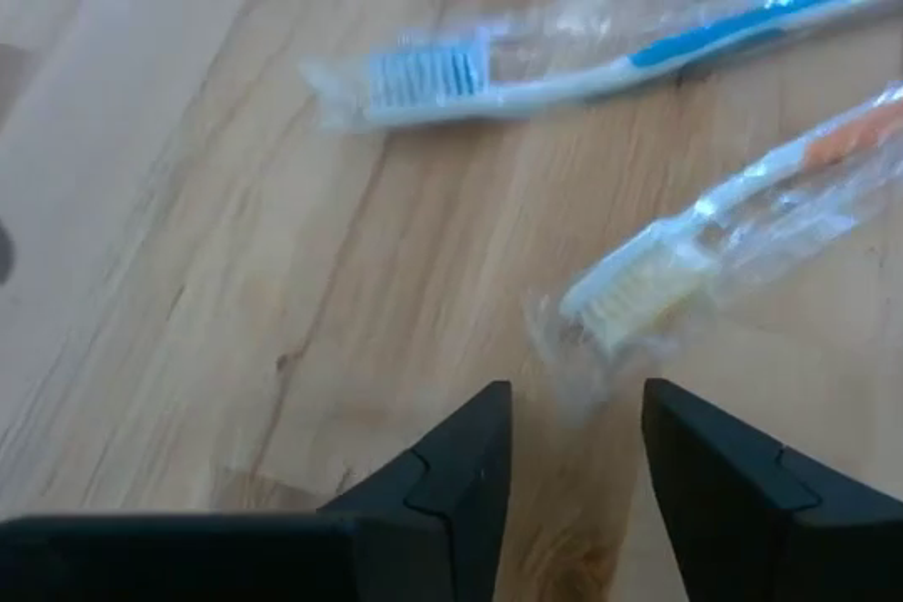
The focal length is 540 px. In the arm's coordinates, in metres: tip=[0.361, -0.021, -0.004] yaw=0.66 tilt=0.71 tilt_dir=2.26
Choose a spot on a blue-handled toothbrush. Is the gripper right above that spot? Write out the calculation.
Blue-handled toothbrush: at (584, 82)
Spot straight below the gripper: (582, 406)
Error right in the picture ≈ 0.004 m
Error up in the picture ≈ 0.080 m
Picture right, in the arm's axes = (cos(yaw), sin(yaw)) = (cos(0.66), sin(0.66)) = (0.790, 0.613)
Picture up, in the arm's axes = (-sin(yaw), cos(yaw)) = (-0.613, 0.790)
Move = error right * picture right + error up * picture up = 0.004 * (0.790, 0.613) + 0.080 * (-0.613, 0.790) = (-0.046, 0.066) m
Goal = tip + move = (0.361, -0.021) + (-0.046, 0.066) = (0.315, 0.045) m
Length of the move = sqrt((-0.046)^2 + 0.066^2) = 0.080 m
Lined up (within 0.02 m)? 0.080 >= 0.02, so no
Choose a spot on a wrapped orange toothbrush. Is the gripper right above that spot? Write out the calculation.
Wrapped orange toothbrush: at (798, 199)
Spot straight below the gripper: (582, 406)
Error right in the picture ≈ 0.053 m
Error up in the picture ≈ 0.047 m
Picture right, in the arm's axes = (cos(yaw), sin(yaw)) = (cos(0.66), sin(0.66)) = (0.790, 0.613)
Picture up, in the arm's axes = (-sin(yaw), cos(yaw)) = (-0.613, 0.790)
Move = error right * picture right + error up * picture up = 0.053 * (0.790, 0.613) + 0.047 * (-0.613, 0.790) = (0.013, 0.070) m
Goal = tip + move = (0.361, -0.021) + (0.013, 0.070) = (0.374, 0.049) m
Length of the move = sqrt(0.013^2 + 0.070^2) = 0.071 m
Lined up (within 0.02 m)? 0.071 >= 0.02, so no
